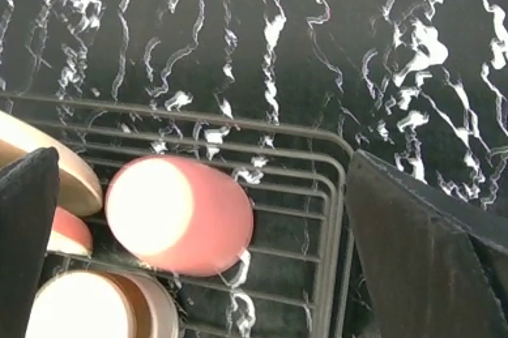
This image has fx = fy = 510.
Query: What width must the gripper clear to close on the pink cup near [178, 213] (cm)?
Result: 6.3 cm, roughly.
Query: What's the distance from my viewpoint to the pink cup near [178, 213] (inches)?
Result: I'd estimate 10.9 in.
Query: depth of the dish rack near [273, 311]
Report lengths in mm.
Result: 369 mm from the camera.
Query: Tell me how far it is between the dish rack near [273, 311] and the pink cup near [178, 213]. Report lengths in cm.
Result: About 14.6 cm apart.
